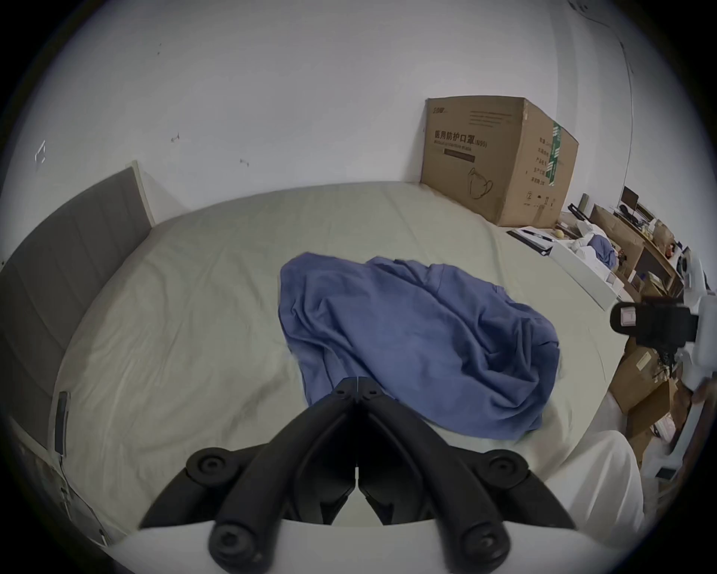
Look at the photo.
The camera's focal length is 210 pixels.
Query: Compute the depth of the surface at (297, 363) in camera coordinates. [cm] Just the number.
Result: 25.3
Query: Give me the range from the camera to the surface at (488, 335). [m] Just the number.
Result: 0.259
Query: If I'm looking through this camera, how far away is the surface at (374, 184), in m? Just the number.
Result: 0.953
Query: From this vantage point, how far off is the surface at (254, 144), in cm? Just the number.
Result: 73.9
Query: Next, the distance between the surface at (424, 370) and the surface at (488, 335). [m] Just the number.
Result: 0.115
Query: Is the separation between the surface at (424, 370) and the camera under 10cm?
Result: no
